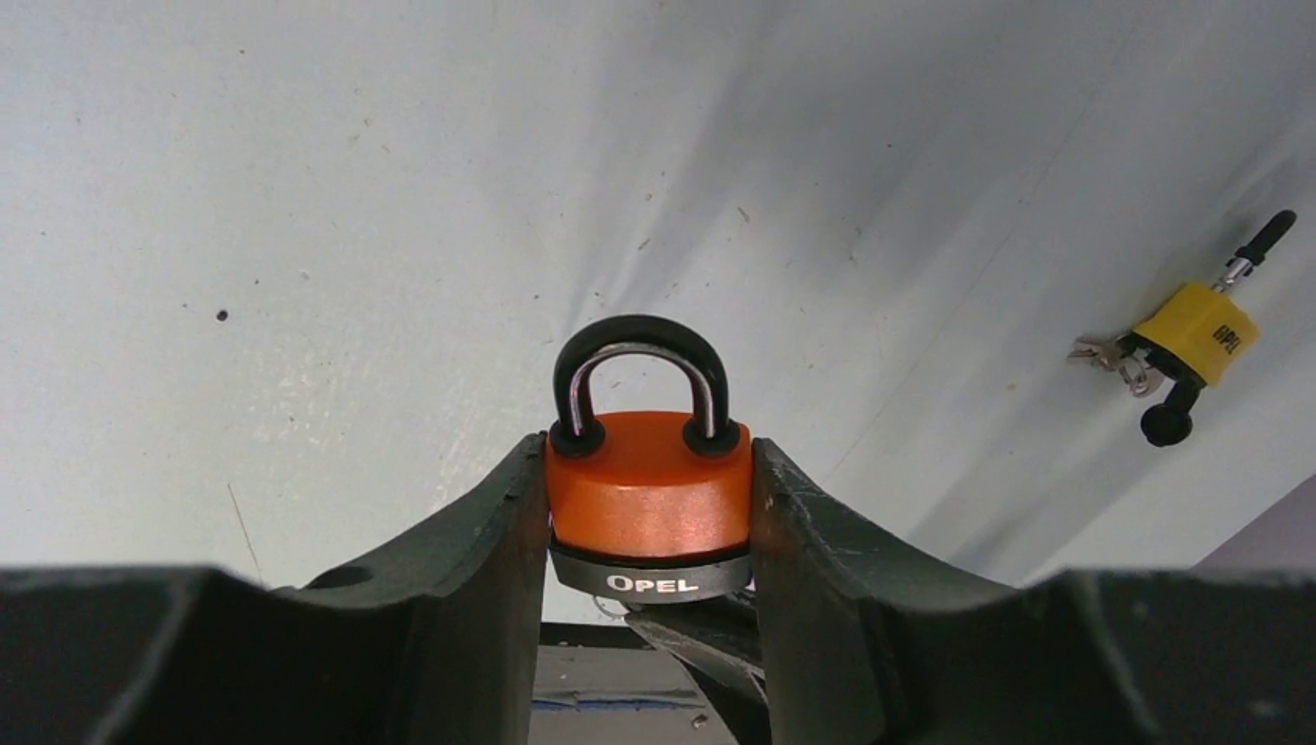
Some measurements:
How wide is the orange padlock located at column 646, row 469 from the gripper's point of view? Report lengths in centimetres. 4.2
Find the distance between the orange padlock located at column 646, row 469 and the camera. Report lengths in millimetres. 132
